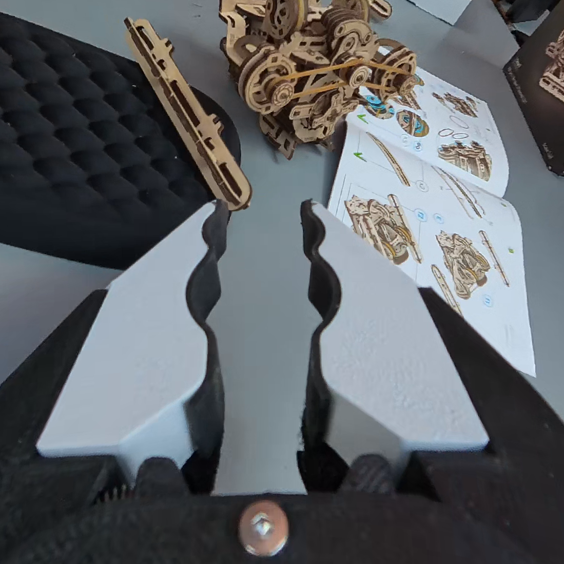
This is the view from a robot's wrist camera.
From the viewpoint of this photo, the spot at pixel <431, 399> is 73 millimeters away.
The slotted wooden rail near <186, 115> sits 190 millimeters from the camera.
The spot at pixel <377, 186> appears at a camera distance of 261 millimeters.
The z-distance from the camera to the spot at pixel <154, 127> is 201 millimeters.
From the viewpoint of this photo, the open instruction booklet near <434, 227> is 264 millimeters away.
